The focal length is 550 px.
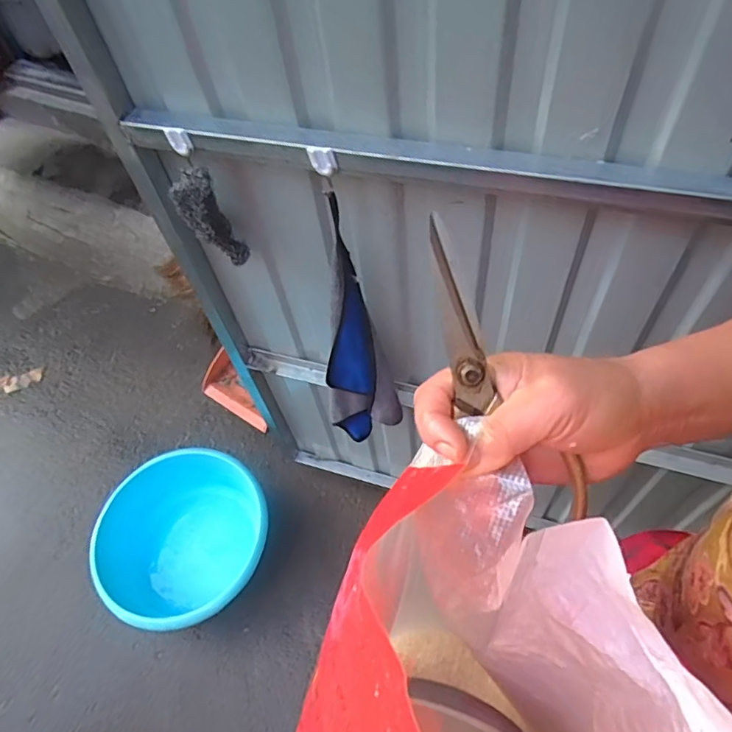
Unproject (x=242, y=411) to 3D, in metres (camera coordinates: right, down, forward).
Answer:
(-0.361, 0.133, 1.602)

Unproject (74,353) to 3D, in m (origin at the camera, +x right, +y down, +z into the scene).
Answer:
(-0.930, -0.039, 1.747)

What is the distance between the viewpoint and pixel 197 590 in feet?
4.281

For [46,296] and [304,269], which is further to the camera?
[46,296]

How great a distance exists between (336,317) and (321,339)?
0.684 feet

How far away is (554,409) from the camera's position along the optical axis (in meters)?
0.259

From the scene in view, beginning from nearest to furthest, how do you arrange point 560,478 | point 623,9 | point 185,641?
point 560,478, point 623,9, point 185,641

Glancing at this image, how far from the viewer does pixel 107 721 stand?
3.957 feet

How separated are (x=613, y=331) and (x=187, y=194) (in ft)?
1.805

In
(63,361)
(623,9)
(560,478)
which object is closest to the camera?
(560,478)

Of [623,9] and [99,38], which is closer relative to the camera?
[623,9]

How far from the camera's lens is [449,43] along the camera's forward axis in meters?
0.464

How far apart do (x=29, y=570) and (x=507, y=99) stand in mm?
1531

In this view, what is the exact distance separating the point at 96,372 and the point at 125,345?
12.2 cm

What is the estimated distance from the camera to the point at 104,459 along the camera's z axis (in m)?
1.541

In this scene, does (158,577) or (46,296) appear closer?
(158,577)

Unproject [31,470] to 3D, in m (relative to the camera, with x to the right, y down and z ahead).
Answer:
(-0.936, 0.293, 1.529)

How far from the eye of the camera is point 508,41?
0.452 metres

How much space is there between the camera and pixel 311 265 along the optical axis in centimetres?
77.0

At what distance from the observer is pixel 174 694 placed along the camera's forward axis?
1222mm

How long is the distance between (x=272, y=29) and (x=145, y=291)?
5.045ft

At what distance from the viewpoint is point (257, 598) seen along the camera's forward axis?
1304 millimetres

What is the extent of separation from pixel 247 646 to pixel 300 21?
4.073 ft
